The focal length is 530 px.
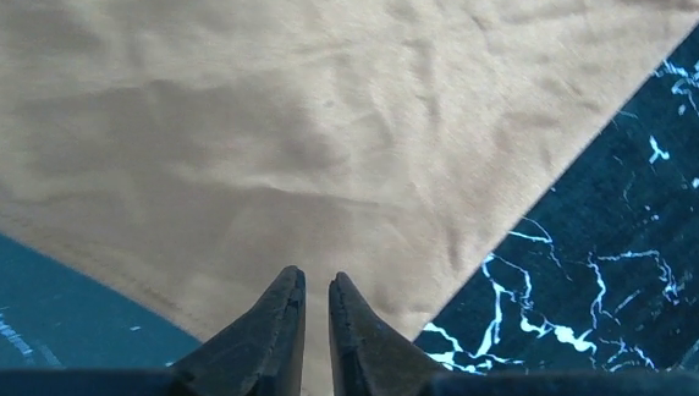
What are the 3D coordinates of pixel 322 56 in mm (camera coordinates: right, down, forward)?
(-10, -49, 184)

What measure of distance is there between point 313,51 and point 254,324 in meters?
0.11

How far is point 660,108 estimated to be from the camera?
9.37 inches

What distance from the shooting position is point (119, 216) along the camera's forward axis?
0.18 metres

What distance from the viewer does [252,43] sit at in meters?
0.18

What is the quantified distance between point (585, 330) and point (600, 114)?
4.69 inches

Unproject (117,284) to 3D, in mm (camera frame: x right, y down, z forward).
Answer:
(-87, 32, 193)

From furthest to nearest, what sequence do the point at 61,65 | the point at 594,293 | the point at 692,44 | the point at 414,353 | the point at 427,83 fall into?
the point at 594,293
the point at 692,44
the point at 427,83
the point at 61,65
the point at 414,353

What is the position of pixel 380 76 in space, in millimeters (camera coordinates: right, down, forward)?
(11, -44, 193)

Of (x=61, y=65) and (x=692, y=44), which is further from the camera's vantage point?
(x=692, y=44)

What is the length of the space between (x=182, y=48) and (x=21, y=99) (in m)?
0.05

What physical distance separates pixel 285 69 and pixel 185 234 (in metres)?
0.07

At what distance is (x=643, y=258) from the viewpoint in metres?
0.27

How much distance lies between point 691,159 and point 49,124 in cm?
27.3

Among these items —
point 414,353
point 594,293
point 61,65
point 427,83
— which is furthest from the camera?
point 594,293

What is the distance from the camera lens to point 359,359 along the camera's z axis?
8.2cm

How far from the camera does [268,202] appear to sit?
19.8cm

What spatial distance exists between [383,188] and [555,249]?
98mm

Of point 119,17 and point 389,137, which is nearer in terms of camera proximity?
point 119,17

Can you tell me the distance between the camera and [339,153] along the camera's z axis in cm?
19.9

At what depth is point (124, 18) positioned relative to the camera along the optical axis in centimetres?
16.1

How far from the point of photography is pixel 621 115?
23.3 cm

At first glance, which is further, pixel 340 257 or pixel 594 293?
pixel 594 293
